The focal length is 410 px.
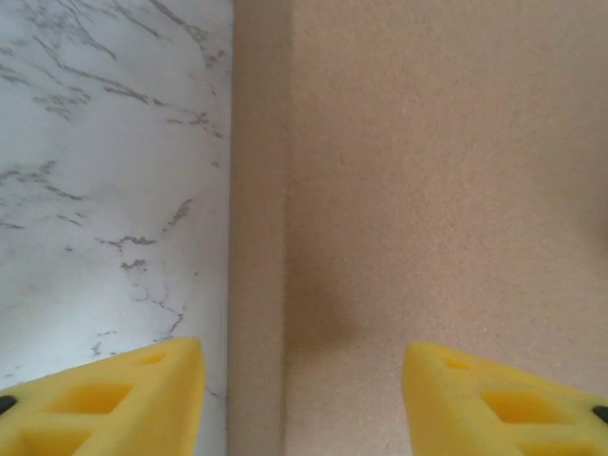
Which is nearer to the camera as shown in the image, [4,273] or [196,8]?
[4,273]

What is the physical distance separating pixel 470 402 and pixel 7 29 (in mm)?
124

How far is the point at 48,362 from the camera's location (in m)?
0.101

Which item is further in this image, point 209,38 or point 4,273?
point 209,38

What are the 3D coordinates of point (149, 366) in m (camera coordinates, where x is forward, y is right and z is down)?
(0.075, -0.029, 0.026)

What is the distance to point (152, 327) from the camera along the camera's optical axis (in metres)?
0.120

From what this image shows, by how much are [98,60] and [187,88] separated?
0.027 meters

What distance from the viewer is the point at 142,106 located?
0.118 m

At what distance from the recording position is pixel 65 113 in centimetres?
10.3

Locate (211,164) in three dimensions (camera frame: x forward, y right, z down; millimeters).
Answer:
(135, -30, -21)

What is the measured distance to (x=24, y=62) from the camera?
97 mm

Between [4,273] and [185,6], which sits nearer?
[4,273]

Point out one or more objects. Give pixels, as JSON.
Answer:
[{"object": "paper box", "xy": [470, 192]}]

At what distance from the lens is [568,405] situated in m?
0.064

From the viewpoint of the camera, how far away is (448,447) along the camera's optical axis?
67 mm

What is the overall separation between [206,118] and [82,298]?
0.216 feet

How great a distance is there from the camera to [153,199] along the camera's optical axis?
0.395 feet

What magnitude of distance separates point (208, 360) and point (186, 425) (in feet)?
0.173
